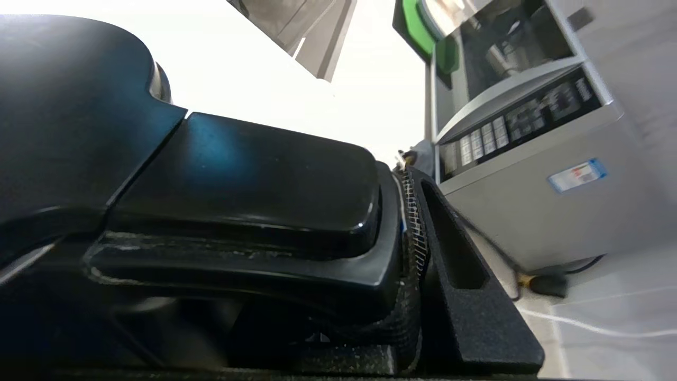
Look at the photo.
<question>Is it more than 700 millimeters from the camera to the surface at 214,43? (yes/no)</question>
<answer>no</answer>
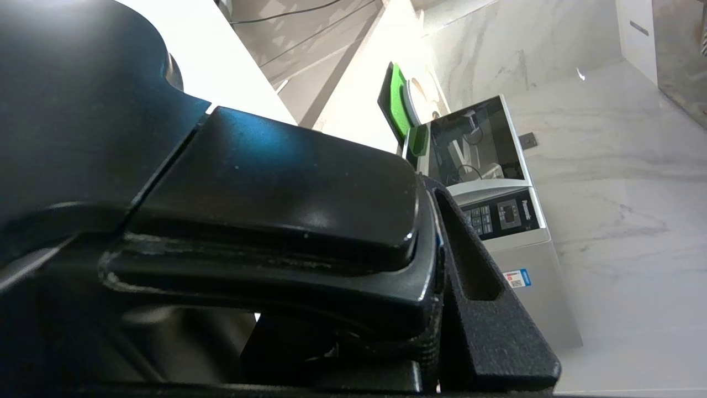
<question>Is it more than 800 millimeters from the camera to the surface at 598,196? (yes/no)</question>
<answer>yes</answer>
